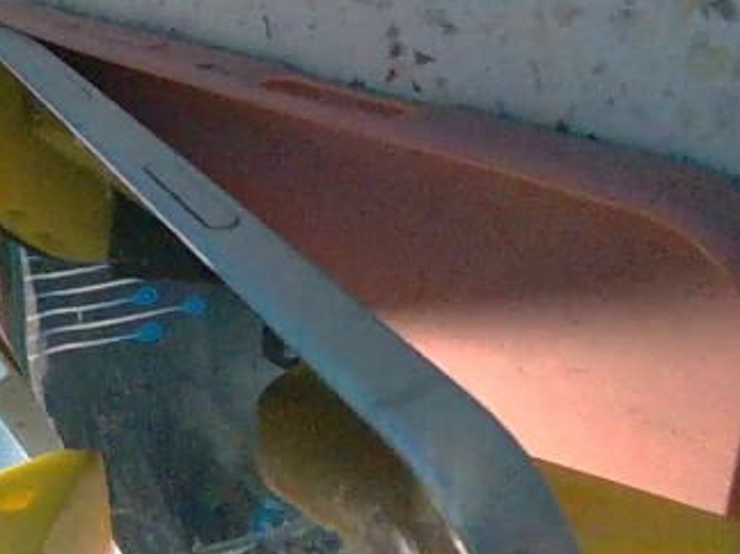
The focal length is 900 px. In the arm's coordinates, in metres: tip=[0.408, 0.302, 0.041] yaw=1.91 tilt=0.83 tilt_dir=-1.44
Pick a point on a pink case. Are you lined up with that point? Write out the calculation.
Pink case: pixel (615, 294)
Spot straight below the gripper: (449, 392)
Offset right in the picture: about 0.022 m
Offset up in the picture: about 0.023 m
Picture right, in the arm's axes = (cos(yaw), sin(yaw)) = (cos(1.91), sin(1.91)) = (-0.333, 0.943)
Picture up, in the arm's axes = (-sin(yaw), cos(yaw)) = (-0.943, -0.333)
Move = offset right * picture right + offset up * picture up = 0.022 * (-0.333, 0.943) + 0.023 * (-0.943, -0.333) = (-0.029, 0.013) m
Target = tip + move = (0.408, 0.302) + (-0.029, 0.013) = (0.379, 0.315) m
Length of the move = sqrt((-0.029)^2 + 0.013^2) = 0.032 m
Lined up (within 0.02 m)? 0.032 >= 0.02, so no
